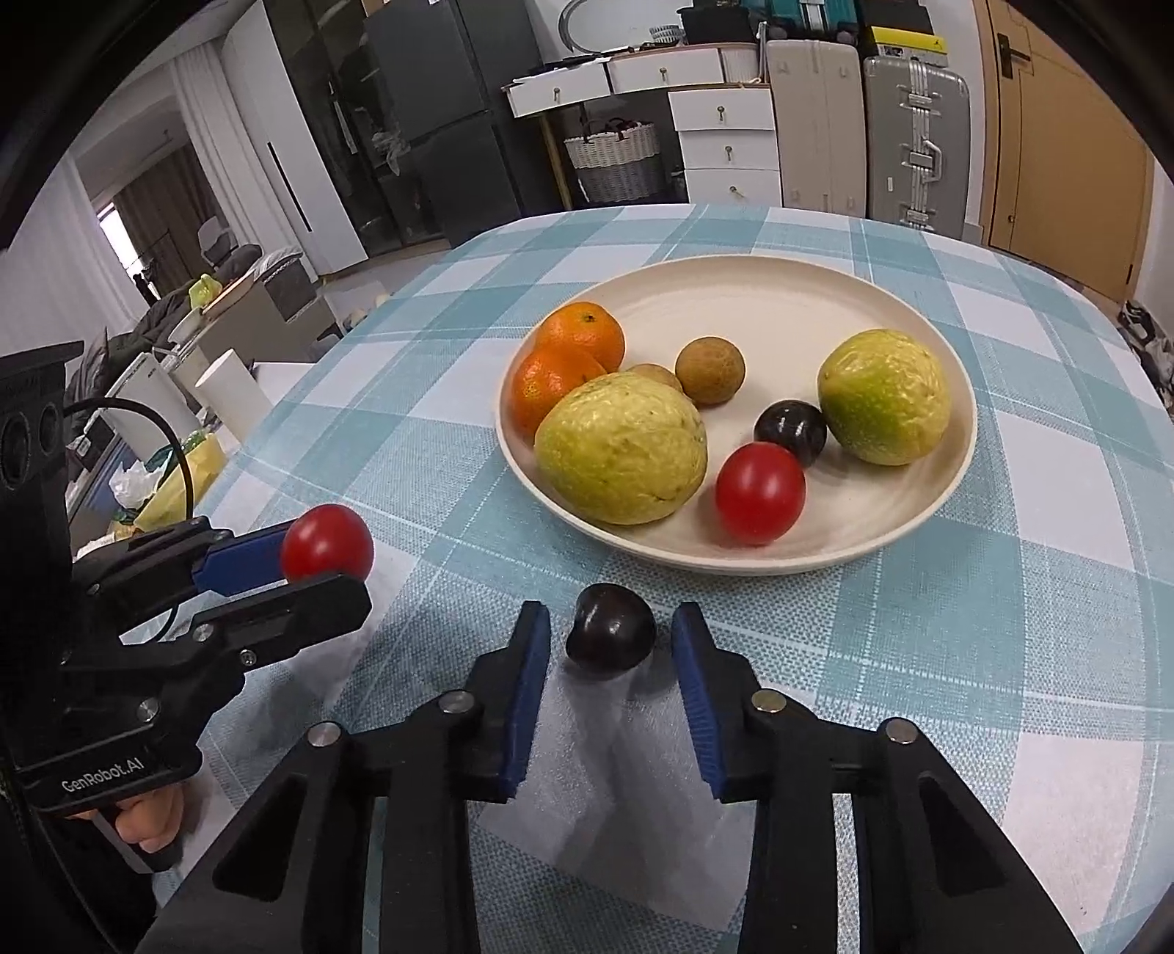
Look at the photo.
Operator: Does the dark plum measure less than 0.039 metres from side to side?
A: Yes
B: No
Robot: A: Yes
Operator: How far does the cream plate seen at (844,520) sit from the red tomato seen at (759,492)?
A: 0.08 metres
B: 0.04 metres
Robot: B: 0.04 metres
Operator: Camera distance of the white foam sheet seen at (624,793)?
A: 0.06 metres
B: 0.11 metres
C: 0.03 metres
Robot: B: 0.11 metres
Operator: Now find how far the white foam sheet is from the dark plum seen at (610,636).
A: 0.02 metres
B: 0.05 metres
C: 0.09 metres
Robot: B: 0.05 metres
